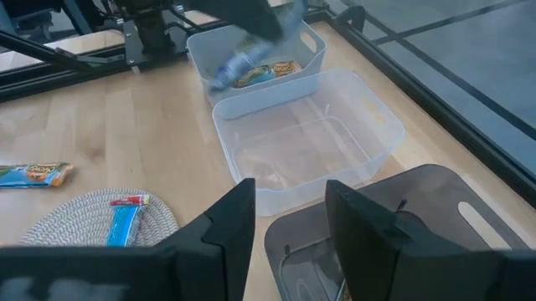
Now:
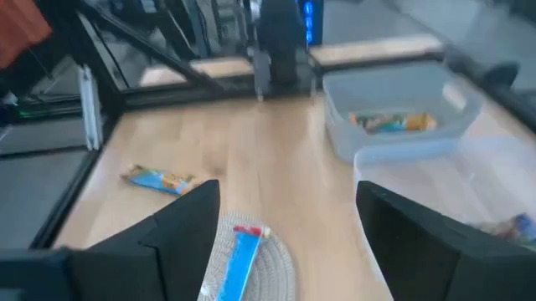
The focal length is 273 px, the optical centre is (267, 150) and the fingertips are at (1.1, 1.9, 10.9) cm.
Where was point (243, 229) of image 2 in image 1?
[120, 201]
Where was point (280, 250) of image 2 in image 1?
[162, 210]
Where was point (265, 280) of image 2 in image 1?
[150, 241]
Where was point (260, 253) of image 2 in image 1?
[143, 219]
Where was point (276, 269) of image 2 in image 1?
[160, 229]
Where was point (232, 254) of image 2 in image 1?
[110, 227]
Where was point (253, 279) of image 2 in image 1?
[137, 244]
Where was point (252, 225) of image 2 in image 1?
[130, 195]
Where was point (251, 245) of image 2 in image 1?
[129, 214]
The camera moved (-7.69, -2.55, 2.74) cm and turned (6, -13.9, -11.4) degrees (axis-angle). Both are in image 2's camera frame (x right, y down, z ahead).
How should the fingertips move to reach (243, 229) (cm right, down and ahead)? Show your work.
Same point in image 1: (120, 201)
Lens distortion: small
With the camera's turn undone = (120, 201) rotated by (-6, 13.9, 11.4) degrees = (186, 203)
Shift in x = 186 − 243 = -57 px
Pixels from centre = 186 − 267 = -81 px
Depth = (focal length × move right − pixels from centre × move ahead) ÷ shift = (273 × (-7.69) − (-81) × 2.74) ÷ (-57) = (-2099.37 − (-221.94)) ÷ (-57) = -1877.43 ÷ (-57) = 32.9 cm
Right of the camera = (x − centre x) × depth ÷ focal length = (243 − 267) × 32.9 ÷ 273 = -2.9 cm
Down from the camera = (y − centre y) × depth ÷ focal length = (229 − 150) × 32.9 ÷ 273 = 9.5 cm
From the fingertips = (right, down, depth) − fingertips = (-2.9, 9.5, 32.9) − (1.1, 1.9, 10.9) = (-4.0, 7.6, 22.0) cm
Would the fingertips close on that exact spot? no
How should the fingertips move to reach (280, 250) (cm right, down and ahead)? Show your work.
Same point in image 1: (162, 210)
Lens distortion: small
With the camera's turn undone = (162, 210) rotated by (-6, 13.9, 11.4) degrees = (219, 221)
Shift in x = 219 − 280 = -61 px
Pixels from centre = 219 − 267 = -48 px
Depth = (focal length × move right − pixels from centre × move ahead) ÷ shift = (273 × (-7.69) − (-48) × 2.74) ÷ (-61) = (-2099.37 − (-131.52)) ÷ (-61) = -1967.85 ÷ (-61) = 32.3 cm
Right of the camera ≈ 1.7 cm
Down from the camera ≈ 11.8 cm
From the fingertips = (right, down, depth) − fingertips = (1.7, 11.8, 32.3) − (1.1, 1.9, 10.9) = (0.6, 9.9, 21.4) cm
Would the fingertips close on that exact spot? no
